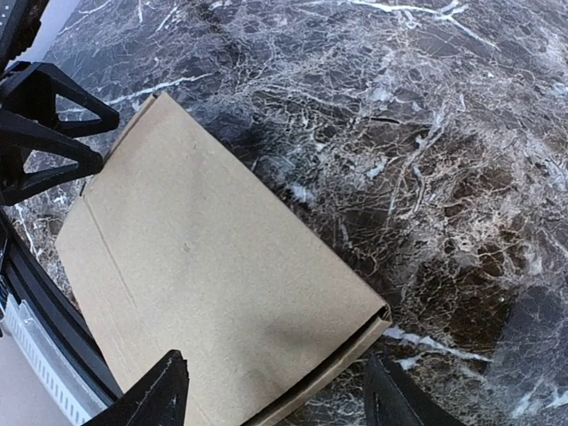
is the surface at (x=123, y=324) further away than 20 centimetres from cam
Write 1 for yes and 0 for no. 0
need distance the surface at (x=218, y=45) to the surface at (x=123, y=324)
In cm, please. 22.8
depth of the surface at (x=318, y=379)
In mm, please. 107
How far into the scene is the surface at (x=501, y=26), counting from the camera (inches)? 5.8
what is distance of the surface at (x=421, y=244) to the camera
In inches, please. 5.8
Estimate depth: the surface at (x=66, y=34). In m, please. 0.430
